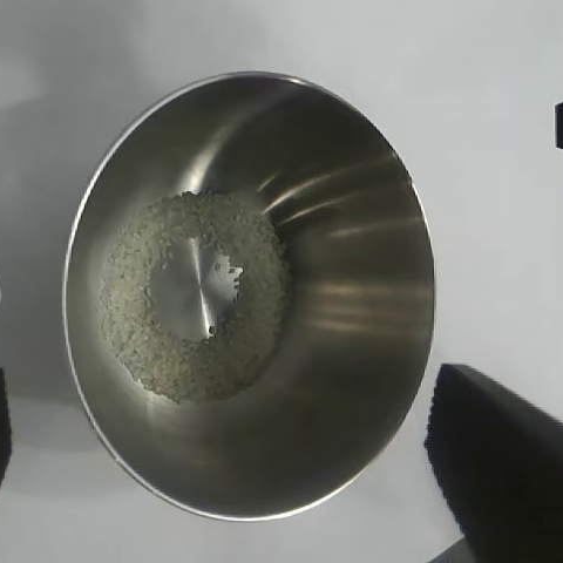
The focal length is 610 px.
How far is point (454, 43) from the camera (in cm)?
49.4
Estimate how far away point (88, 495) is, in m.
0.352
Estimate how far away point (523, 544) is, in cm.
9.1
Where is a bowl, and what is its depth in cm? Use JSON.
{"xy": [269, 140], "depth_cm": 33.8}
